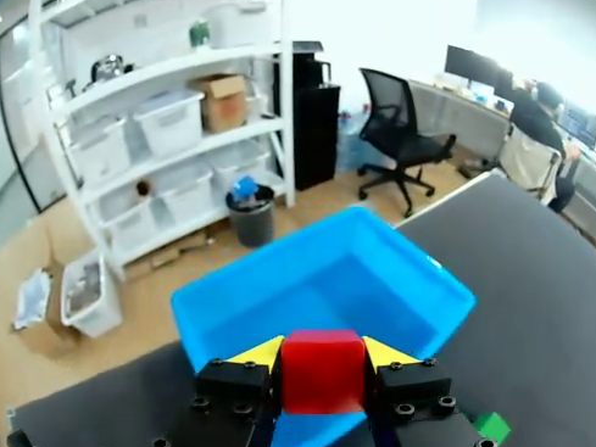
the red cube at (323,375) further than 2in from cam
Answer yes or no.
yes
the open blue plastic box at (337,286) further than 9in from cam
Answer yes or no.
yes
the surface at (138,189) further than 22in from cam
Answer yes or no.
yes
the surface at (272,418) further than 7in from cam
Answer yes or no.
no
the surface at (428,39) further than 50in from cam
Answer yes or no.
yes
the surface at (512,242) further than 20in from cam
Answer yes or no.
no
